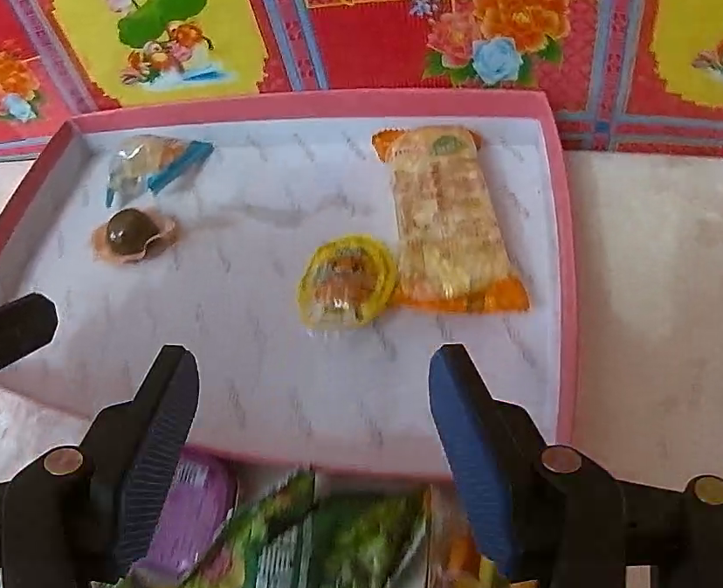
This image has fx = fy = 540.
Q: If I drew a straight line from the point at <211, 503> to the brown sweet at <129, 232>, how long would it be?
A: roughly 144 millimeters
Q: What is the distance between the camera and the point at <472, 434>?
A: roughly 92 millimeters
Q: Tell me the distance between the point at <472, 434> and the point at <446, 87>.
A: roughly 193 millimeters
